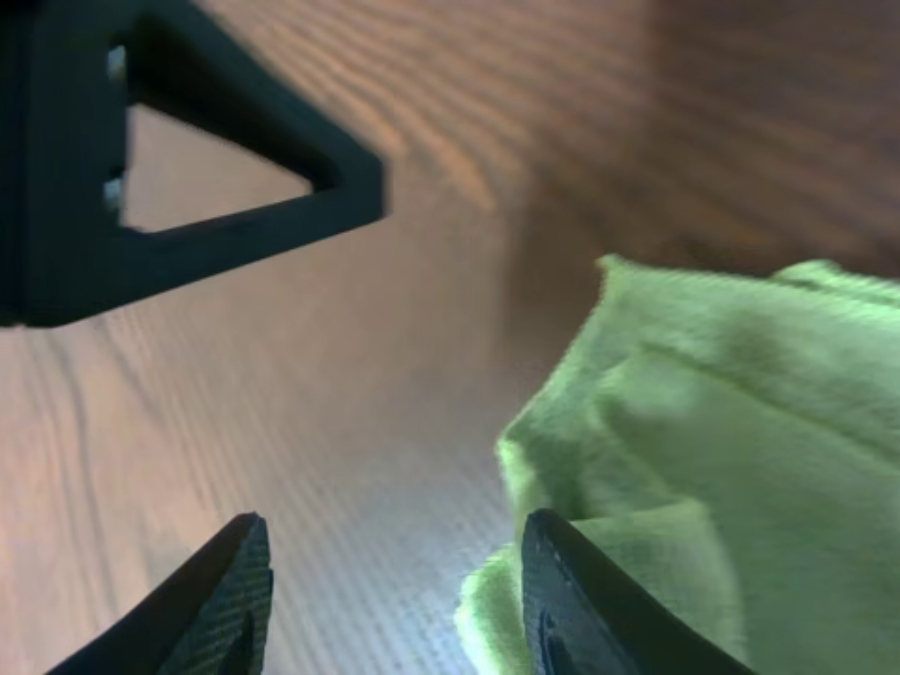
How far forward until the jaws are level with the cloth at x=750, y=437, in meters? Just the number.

0.054

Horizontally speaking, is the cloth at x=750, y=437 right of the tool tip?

Yes

